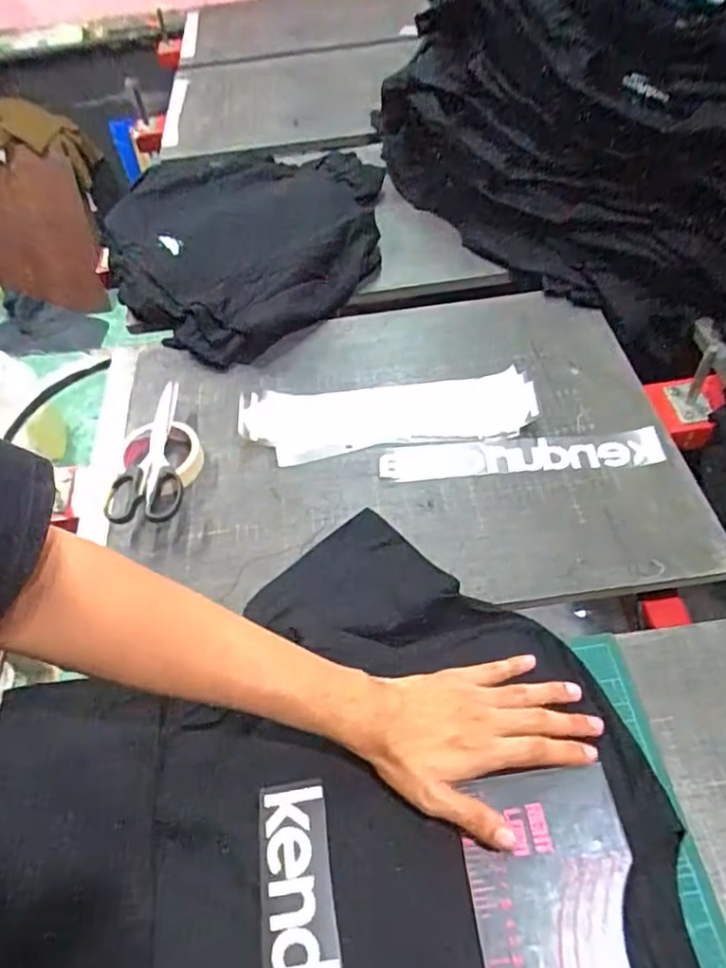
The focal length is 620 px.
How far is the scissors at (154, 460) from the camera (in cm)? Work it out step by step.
Edges: (178, 386), (106, 518)
Physical span across the view ≈ 16.7 cm
Apparent span = √((178 − 106)² + (518 − 386)²) = 150 px
Distance = focal length × physical span ÷ apparent span = 620 × 16.7 ÷ 150 = 69.0 cm
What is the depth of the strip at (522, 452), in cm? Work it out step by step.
Edges: (378, 468), (662, 444)
Physical span across the view ≈ 31.0 cm
Apparent span = √((662 − 378)² + (468 − 444)²) = 285 px
Distance = focal length × physical span ÷ apparent span = 620 × 31.0 ÷ 285 = 67.4 cm
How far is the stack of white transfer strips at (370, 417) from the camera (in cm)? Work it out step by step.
Edges: (239, 434), (536, 403)
Physical span across the view ≈ 34.3 cm
Apparent span = √((536 − 239)² + (434 − 403)²) = 299 px
Distance = focal length × physical span ÷ apparent span = 620 × 34.3 ÷ 299 = 71.1 cm
